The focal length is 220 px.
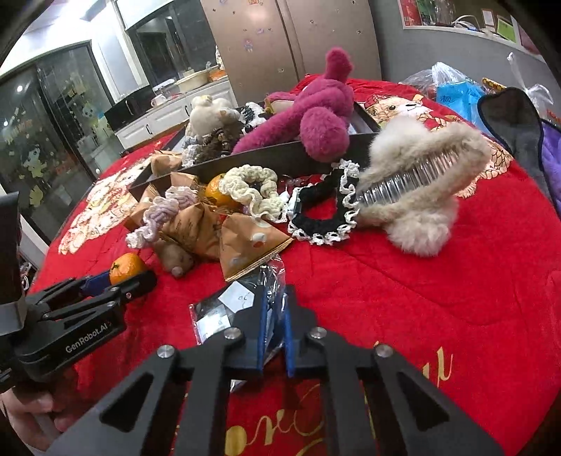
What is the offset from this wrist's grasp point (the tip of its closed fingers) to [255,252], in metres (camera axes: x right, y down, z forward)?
(-0.014, -0.025, 0.020)

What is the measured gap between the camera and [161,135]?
645 mm

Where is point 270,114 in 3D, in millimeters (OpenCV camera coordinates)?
(-4, -145, 230)

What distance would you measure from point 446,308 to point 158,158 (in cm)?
33.7

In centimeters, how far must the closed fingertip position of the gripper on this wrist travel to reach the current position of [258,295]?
2.2

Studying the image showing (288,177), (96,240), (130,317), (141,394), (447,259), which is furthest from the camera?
(96,240)

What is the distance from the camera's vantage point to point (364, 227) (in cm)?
15.0

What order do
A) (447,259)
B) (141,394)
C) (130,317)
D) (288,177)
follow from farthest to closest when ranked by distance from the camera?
(288,177), (130,317), (447,259), (141,394)

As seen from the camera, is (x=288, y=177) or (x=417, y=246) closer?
(x=417, y=246)

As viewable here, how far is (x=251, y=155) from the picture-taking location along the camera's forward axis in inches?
7.79

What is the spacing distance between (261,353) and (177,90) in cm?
213.2

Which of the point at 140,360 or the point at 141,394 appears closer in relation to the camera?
the point at 141,394

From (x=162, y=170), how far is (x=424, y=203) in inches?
11.70

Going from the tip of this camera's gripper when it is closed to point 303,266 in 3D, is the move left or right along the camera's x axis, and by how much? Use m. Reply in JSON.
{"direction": "right", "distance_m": 0.019}

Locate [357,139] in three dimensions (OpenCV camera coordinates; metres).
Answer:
(0.076, -0.088, 0.174)

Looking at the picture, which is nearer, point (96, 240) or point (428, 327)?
point (428, 327)

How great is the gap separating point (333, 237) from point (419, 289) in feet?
0.224

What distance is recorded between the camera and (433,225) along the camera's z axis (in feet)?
0.353

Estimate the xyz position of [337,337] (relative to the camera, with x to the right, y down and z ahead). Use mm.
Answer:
(25, 40, 75)

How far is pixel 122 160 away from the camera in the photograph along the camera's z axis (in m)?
0.526

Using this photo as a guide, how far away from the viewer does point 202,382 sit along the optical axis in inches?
2.06

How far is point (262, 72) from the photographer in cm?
97.0

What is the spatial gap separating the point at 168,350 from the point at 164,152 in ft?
1.011

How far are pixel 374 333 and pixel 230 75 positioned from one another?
135.0cm

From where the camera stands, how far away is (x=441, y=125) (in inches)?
8.20

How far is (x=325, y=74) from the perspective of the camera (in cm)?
20.1

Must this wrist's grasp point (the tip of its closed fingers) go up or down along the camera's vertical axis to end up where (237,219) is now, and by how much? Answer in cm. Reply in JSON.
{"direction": "up", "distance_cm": 4.6}
